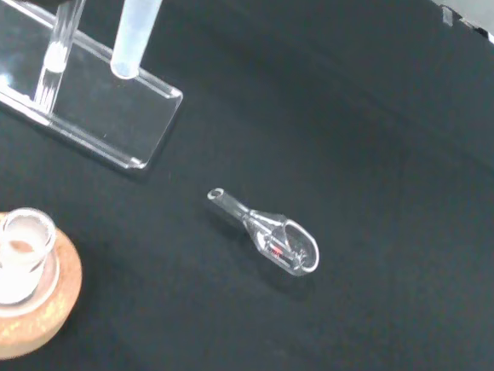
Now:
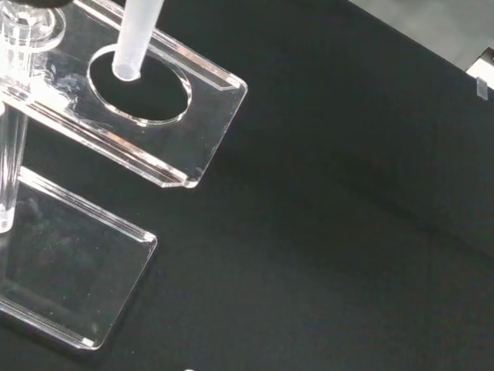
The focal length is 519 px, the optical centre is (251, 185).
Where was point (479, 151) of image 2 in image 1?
[445, 64]
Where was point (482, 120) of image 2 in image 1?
[448, 41]
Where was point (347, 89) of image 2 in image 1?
[334, 1]
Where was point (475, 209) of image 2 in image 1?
[442, 108]
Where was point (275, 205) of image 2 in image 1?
[277, 84]
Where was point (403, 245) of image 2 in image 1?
[383, 127]
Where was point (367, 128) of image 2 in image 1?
[352, 34]
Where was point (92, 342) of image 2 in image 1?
[139, 161]
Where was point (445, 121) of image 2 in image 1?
[418, 38]
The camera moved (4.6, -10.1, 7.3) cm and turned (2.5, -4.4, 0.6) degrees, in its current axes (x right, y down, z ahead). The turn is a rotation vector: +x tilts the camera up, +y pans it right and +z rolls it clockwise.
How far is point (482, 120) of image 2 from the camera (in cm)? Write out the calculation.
Same point in image 1: (448, 41)
Lens distortion: small
With the camera's turn undone = (448, 41) rotated by (-2.5, 4.4, -0.6) degrees = (491, 59)
Shift in y = 59 - 120 = -61 px
Pixels from centre = 59 - 185 = -126 px
Depth = (focal length × move down - pixels from centre × move ahead) / shift = (519 × (-10.1) - (-126) × 7.3) / (-61) = (-5241.9 - (-919.8)) / (-61) = -4322.1 / (-61) = 70.9 cm
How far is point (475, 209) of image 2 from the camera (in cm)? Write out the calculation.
Same point in image 1: (442, 108)
Lens distortion: small
With the camera's turn undone = (442, 108) rotated by (-2.5, 4.4, -0.6) degrees = (487, 127)
Shift in y = 127 - 209 = -82 px
Pixels from centre = 127 - 185 = -58 px
Depth = (focal length × move down - pixels from centre × move ahead) / shift = (519 × (-10.1) - (-58) × 7.3) / (-82) = (-5241.9 - (-423.4)) / (-82) = -4818.5 / (-82) = 58.8 cm
